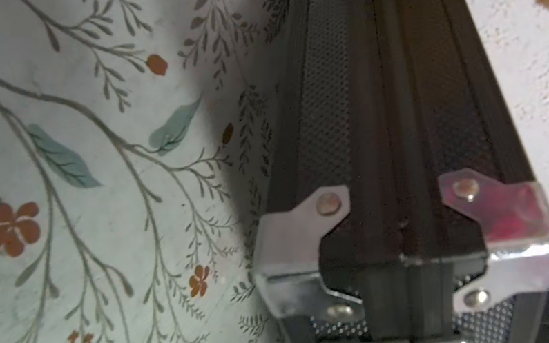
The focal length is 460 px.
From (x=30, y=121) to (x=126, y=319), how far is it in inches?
2.93

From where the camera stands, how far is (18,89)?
138 millimetres

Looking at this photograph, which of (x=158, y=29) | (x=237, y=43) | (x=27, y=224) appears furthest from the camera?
(x=237, y=43)

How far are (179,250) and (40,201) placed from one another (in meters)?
0.062

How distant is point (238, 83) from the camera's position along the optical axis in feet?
0.692

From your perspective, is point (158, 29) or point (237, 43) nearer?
point (158, 29)

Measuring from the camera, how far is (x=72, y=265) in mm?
158

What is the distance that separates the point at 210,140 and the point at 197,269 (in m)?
0.052

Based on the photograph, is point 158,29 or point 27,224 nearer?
point 27,224

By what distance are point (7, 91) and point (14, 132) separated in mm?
10

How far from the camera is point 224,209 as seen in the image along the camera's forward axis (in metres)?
0.216

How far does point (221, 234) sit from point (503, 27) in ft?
1.107

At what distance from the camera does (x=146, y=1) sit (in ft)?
0.547

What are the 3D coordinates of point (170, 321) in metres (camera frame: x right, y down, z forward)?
(-0.041, 0.058, 0.197)

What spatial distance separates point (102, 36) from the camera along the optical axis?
15.6 centimetres

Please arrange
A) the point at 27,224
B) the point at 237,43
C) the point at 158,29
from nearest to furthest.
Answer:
the point at 27,224 → the point at 158,29 → the point at 237,43

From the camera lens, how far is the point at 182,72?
0.604ft

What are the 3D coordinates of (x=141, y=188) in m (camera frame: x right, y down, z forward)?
(-0.046, 0.006, 0.176)

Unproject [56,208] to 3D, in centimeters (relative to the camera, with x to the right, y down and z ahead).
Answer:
(-6.3, 1.1, 15.1)

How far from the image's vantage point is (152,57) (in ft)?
0.565

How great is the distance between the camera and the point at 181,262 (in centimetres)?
19.8
